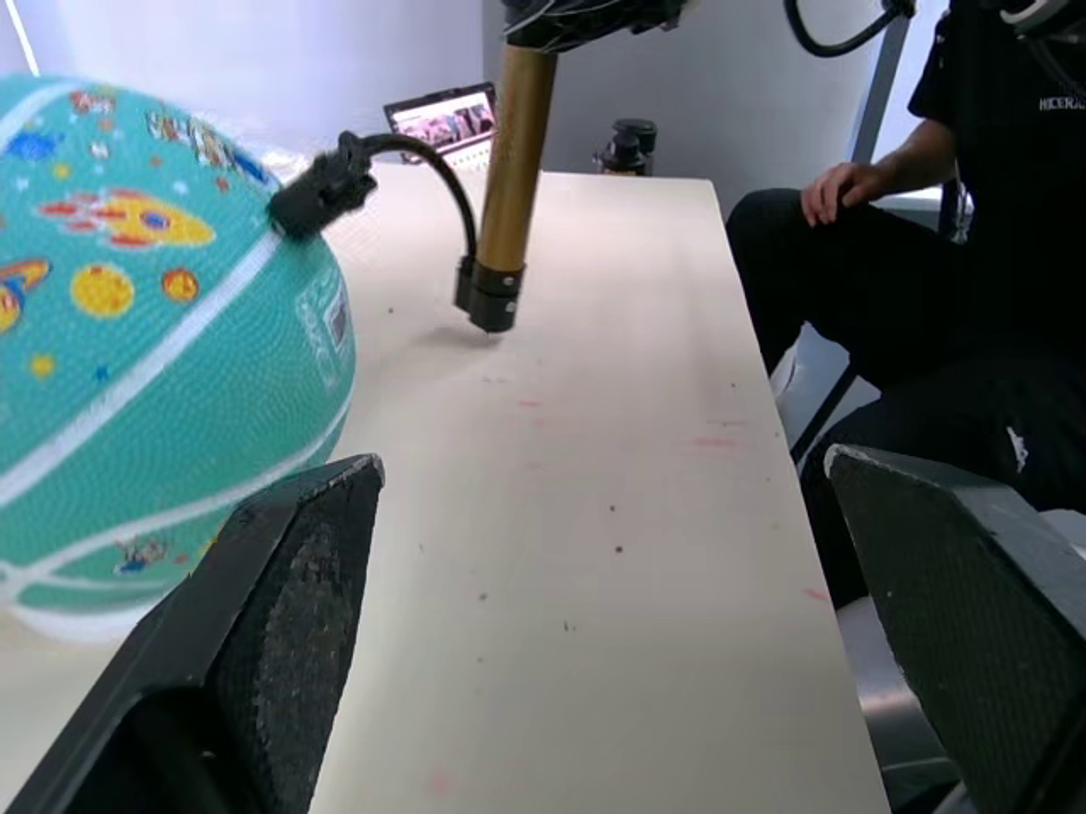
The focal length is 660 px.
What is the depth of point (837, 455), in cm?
10.3
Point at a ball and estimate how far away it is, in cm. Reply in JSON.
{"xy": [179, 338], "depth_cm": 17.6}
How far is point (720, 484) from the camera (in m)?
0.308
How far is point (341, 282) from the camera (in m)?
0.248
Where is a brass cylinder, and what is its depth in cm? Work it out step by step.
Position in the image: (530, 68)
Opposite edges: (498, 270), (532, 51)
Size in the image = √((532 − 498)² + (270 − 51)²) = 222 px
Real size ≈ 11.0 cm
Depth = focal length × real size ÷ size in the image = 660 × 11.0 ÷ 222 = 32.7 cm
